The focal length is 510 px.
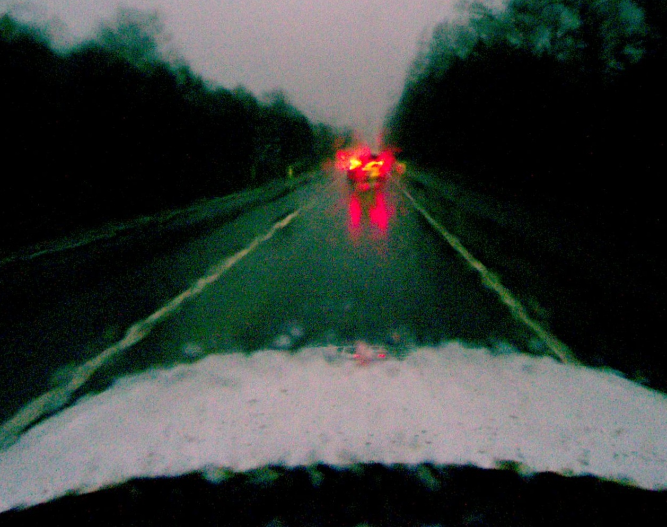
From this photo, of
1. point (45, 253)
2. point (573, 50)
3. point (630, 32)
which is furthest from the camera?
point (573, 50)

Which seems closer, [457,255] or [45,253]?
[457,255]

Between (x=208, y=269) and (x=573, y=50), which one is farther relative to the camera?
(x=573, y=50)

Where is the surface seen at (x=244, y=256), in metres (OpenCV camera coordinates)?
(-1.36, -0.13, 8.18)

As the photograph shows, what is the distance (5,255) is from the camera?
9067mm

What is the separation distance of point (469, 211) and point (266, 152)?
2989cm

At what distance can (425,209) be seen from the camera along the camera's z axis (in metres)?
13.3

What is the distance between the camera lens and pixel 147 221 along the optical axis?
12606mm

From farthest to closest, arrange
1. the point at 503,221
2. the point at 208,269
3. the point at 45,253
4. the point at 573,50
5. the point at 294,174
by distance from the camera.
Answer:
the point at 294,174 → the point at 573,50 → the point at 503,221 → the point at 45,253 → the point at 208,269

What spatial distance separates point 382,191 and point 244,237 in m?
14.5

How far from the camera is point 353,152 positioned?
22.4 meters

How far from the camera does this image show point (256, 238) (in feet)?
31.3

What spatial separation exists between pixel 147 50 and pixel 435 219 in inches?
1051

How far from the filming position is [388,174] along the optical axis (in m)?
22.5

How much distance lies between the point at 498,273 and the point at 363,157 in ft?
54.9

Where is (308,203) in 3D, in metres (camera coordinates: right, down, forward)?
(-0.79, -1.88, 16.35)

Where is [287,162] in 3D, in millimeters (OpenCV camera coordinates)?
(-3503, -7558, 38703)

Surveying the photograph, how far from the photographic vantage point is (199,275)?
6576 mm

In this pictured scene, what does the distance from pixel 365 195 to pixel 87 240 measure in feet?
46.4

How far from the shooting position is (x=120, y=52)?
30280 mm

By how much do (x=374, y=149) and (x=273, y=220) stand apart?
1230 centimetres

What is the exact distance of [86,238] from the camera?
33.2 ft
